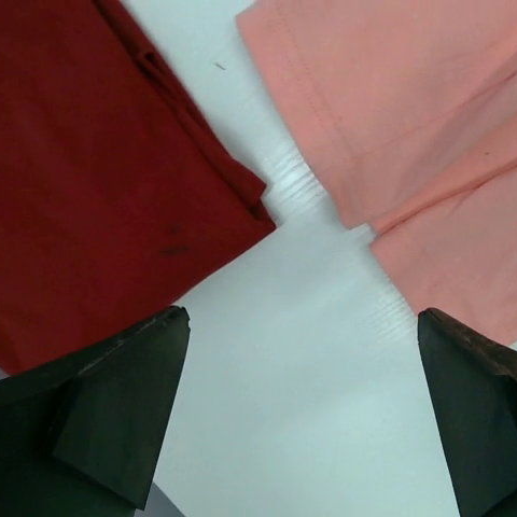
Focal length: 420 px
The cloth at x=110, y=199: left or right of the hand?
left
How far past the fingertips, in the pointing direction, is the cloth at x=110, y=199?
10.8 cm
